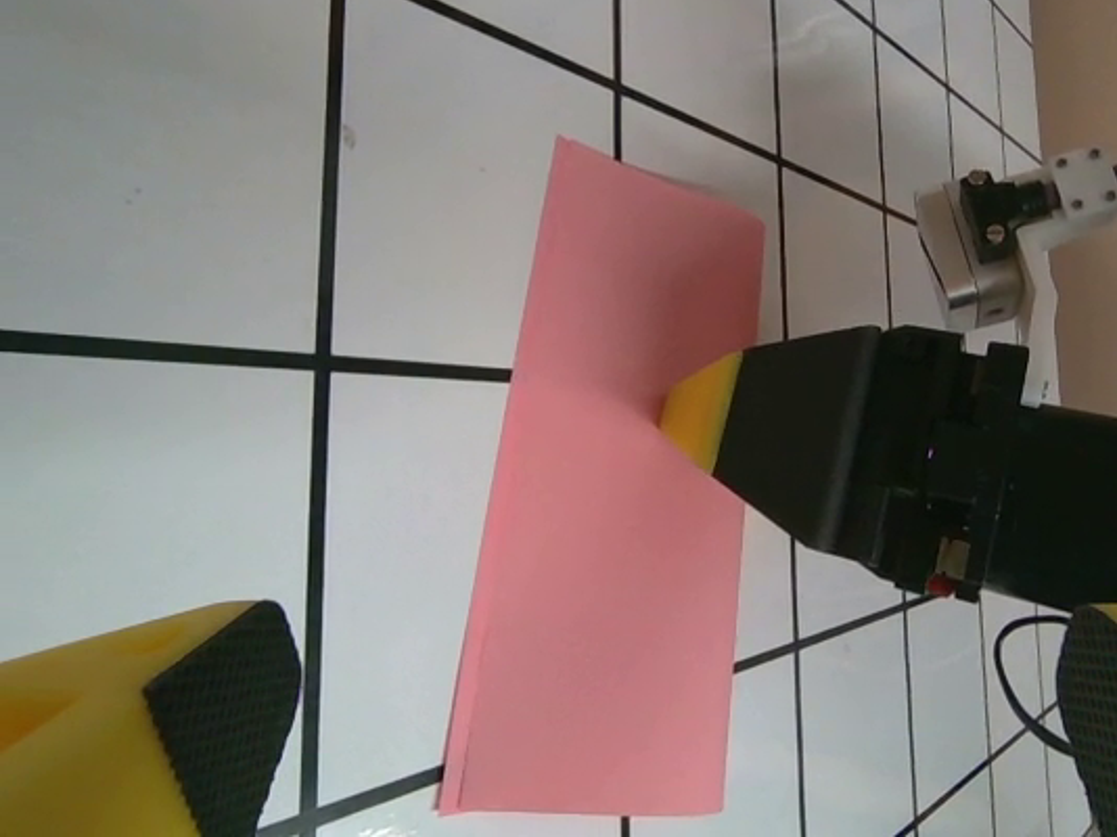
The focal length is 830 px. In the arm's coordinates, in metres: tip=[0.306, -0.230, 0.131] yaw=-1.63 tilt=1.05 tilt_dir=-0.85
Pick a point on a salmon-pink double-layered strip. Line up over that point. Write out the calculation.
Salmon-pink double-layered strip: at (609, 566)
Where the gripper would land: (216, 576)
Gap right in the image ≈ 0.116 m
Gap up in the image ≈ -0.004 m
Image right, in the arm's axes = (cos(yaw), sin(yaw)) = (cos(-1.63), sin(-1.63)) = (-0.059, -0.998)
Image up, in the arm's axes = (-sin(yaw), cos(yaw)) = (0.998, -0.059)
Move = gap right * image right + gap up * image up = 0.116 * (-0.059, -0.998) + (-0.004) * (0.998, -0.059) = (-0.011, -0.116) m
New position = tip + move = (0.306, -0.230) + (-0.011, -0.116) = (0.295, -0.346) m
Length of the move = sqrt((-0.011)^2 + (-0.116)^2) = 0.117 m
Lined up already (within 0.02 m)? 0.117 >= 0.02, so no
